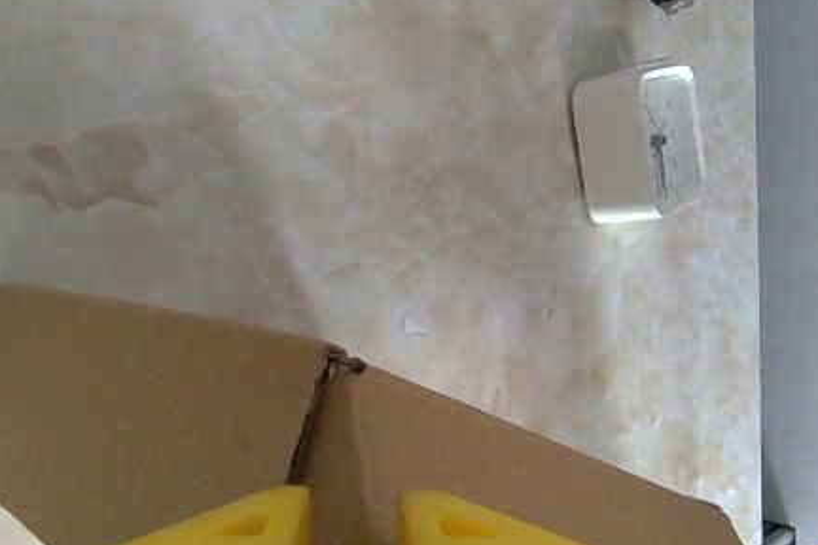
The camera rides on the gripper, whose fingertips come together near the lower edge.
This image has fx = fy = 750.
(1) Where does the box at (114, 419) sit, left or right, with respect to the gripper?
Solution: Left.
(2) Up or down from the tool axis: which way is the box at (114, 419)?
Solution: Down.
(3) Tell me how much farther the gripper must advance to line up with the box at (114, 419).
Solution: 4.7 cm.
